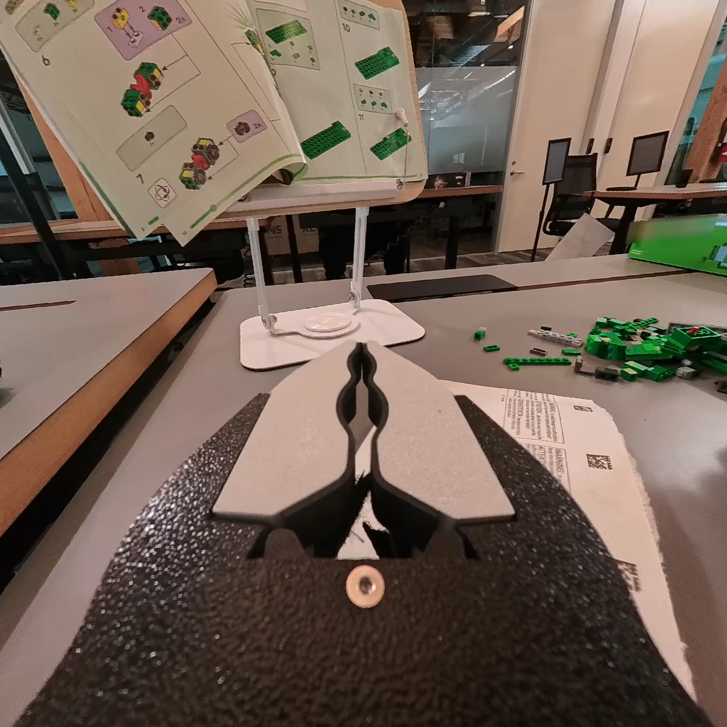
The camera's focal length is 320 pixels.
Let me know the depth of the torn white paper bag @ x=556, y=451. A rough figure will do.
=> Approx. 18cm
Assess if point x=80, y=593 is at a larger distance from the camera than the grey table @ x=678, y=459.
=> No
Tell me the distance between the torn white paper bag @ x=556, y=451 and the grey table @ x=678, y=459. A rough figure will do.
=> Approx. 11cm
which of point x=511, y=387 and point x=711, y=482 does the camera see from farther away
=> Point x=511, y=387
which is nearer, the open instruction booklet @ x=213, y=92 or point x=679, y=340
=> The open instruction booklet @ x=213, y=92
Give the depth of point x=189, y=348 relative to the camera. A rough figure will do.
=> Approx. 40cm
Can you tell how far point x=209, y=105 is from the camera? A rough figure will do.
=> Approx. 23cm
